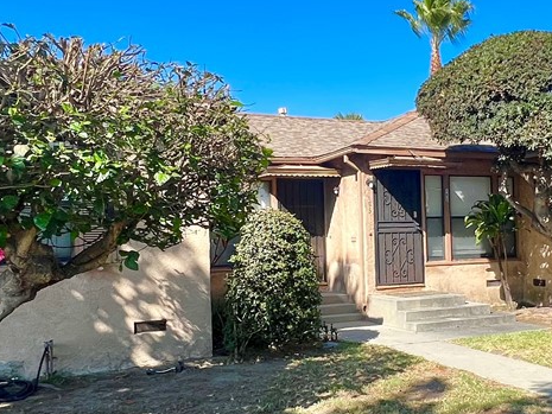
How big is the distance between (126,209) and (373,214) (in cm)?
688

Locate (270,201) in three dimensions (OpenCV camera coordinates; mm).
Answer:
(-34, -126, 12879)

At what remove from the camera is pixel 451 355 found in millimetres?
8312

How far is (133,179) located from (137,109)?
633 mm

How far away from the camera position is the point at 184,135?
599cm

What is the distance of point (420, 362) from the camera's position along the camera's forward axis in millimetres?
7936

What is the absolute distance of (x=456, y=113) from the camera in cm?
1051

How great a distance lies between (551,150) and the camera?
9.73 m

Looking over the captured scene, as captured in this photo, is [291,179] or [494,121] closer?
[494,121]

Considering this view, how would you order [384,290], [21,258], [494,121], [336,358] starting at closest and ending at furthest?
[21,258] < [336,358] < [494,121] < [384,290]

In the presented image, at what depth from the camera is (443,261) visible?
12.4m

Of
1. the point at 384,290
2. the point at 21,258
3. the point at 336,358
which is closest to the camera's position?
the point at 21,258

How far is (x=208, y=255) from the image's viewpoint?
8.87 meters

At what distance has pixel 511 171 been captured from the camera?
11.2 m

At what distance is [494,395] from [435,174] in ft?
23.2

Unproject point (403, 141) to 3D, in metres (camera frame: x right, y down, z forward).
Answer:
(2.81, -1.43, 12.60)

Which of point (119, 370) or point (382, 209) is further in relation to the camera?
point (382, 209)

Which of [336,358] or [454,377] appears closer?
[454,377]

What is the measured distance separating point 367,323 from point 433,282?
185 centimetres

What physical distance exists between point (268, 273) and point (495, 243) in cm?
645

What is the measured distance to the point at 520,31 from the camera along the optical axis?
10387 millimetres

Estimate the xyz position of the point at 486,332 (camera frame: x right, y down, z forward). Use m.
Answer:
(3.78, 2.27, 10.04)

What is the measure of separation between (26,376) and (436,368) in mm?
5144
